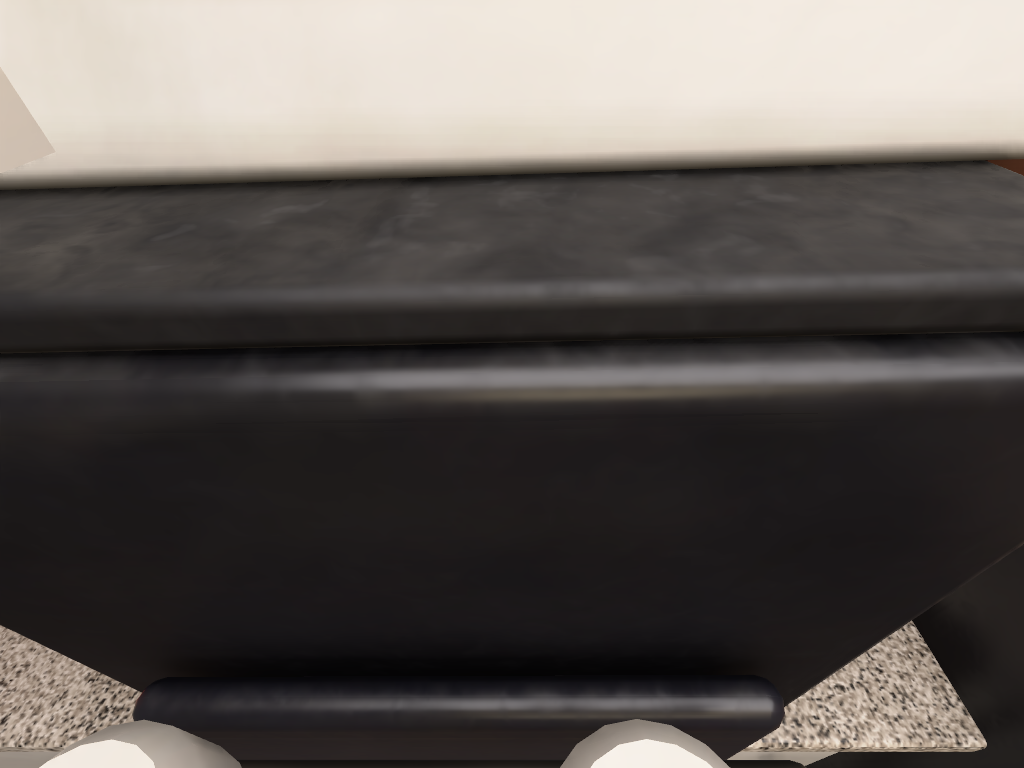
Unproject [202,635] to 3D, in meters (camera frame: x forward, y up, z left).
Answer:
(0.363, -0.203, 0.249)

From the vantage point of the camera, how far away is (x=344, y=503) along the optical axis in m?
0.234

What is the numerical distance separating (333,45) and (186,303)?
14.4 centimetres

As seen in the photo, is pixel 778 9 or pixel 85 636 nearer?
pixel 778 9

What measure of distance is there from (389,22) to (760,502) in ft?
0.974

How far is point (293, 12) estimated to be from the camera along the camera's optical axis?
0.687ft

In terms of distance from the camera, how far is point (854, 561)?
0.274 m

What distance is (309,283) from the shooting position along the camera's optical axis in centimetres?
18.0

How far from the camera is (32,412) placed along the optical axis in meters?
0.192

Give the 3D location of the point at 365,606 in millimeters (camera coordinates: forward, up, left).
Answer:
(322, -159, 105)

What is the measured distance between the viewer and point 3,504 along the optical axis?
0.774 feet

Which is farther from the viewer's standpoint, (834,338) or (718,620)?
(718,620)

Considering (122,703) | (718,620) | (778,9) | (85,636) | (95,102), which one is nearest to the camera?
(778,9)

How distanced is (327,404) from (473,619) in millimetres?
230

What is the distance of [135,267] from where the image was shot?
19.5 cm

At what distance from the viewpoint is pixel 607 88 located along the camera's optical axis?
9.02 inches

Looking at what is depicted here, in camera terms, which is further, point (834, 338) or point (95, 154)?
point (95, 154)

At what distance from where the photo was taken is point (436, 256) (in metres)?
0.194

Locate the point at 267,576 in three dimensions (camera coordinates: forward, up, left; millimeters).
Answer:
(291, -124, 158)

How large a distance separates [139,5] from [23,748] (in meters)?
1.053

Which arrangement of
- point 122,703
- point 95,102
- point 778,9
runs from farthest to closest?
point 122,703 → point 95,102 → point 778,9

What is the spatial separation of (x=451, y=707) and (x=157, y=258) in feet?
1.235

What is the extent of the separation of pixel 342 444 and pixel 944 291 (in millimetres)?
251
